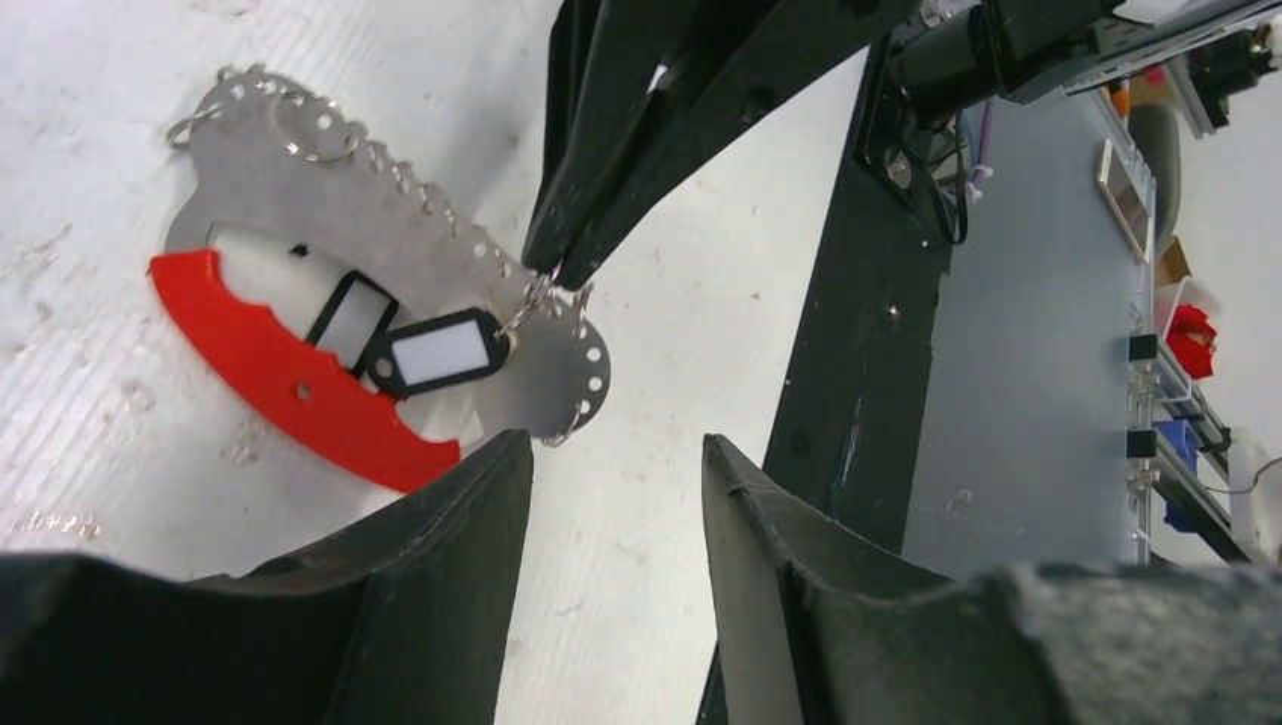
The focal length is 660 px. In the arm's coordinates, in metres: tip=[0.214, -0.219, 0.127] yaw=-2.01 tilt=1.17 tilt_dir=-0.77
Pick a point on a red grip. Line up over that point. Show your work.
Red grip: at (291, 381)
Going straight down, the gripper lands at: (429, 457)
Gap right in the image ≈ -0.052 m
Gap up in the image ≈ 0.022 m
Image right, in the arm's axes = (cos(yaw), sin(yaw)) = (cos(-2.01), sin(-2.01)) = (-0.425, -0.905)
Image up, in the arm's axes = (-sin(yaw), cos(yaw)) = (0.905, -0.425)
Move = gap right × image right + gap up × image up = -0.052 × (-0.425, -0.905) + 0.022 × (0.905, -0.425) = (0.042, 0.038) m
Target = tip + move = (0.214, -0.219) + (0.042, 0.038) = (0.256, -0.181) m
Length of the move = √(0.042² + 0.038²) = 0.057 m
Lined up already (within 0.02 m)? 0.057 ≥ 0.02, so no
